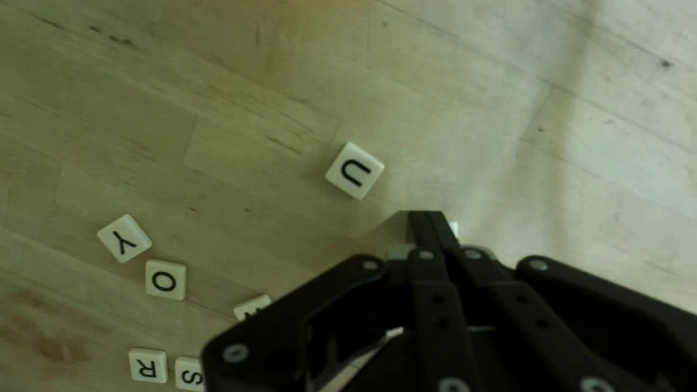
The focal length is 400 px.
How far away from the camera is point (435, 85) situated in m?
0.15

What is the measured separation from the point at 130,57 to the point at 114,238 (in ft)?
0.27

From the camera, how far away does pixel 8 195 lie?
0.617 feet

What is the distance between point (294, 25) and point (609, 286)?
0.14 m

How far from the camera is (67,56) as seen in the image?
0.538 ft

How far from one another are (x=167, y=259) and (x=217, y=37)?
0.348ft

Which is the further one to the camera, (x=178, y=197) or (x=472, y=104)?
(x=178, y=197)

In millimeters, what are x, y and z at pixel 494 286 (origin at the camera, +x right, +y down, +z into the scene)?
(37, 23, 103)

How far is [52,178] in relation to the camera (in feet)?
0.60

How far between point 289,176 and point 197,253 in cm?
6.1

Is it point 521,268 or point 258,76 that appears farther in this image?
point 258,76

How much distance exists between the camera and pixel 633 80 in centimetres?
14.9

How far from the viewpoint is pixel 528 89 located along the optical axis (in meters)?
0.15

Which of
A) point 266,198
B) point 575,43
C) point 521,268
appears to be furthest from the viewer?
point 266,198

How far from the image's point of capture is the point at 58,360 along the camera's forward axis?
0.724 feet

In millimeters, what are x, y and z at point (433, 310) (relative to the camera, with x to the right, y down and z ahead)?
(19, 26, 93)

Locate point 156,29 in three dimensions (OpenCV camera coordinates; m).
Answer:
(-0.077, -0.066, 0.157)

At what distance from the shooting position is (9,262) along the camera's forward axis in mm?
201

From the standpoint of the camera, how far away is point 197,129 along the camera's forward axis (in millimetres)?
170

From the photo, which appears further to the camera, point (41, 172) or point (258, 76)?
point (41, 172)

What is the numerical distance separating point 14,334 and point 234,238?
5.60 inches

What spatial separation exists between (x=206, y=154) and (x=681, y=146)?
19.2 cm

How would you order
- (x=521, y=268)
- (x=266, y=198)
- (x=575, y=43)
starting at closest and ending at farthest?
(x=521, y=268) < (x=575, y=43) < (x=266, y=198)
